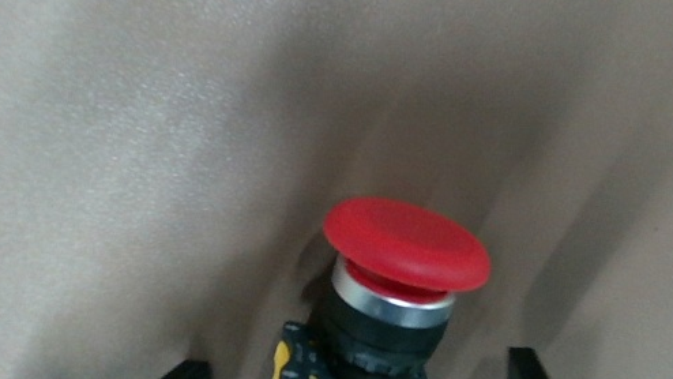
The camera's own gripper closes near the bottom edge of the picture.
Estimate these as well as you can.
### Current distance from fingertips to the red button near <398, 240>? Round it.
The red button near <398, 240> is 7 cm away.

